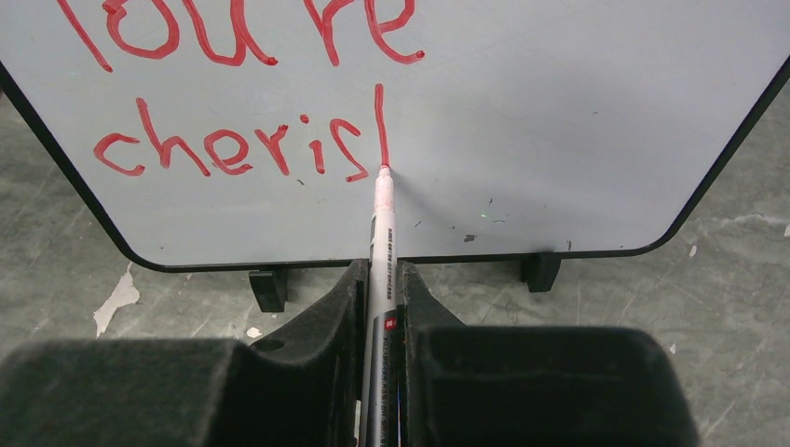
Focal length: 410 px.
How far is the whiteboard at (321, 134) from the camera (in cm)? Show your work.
Real span ≈ 29.6 cm
Endpoints: (38, 134), (735, 134)
Span in the image = 735 - 38 = 697 px
Depth = focal length · real span / span in the image = 410 · 29.6 / 697 = 17.4 cm
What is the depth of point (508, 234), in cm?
21.7
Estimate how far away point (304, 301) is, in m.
0.247
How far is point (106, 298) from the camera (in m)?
0.237
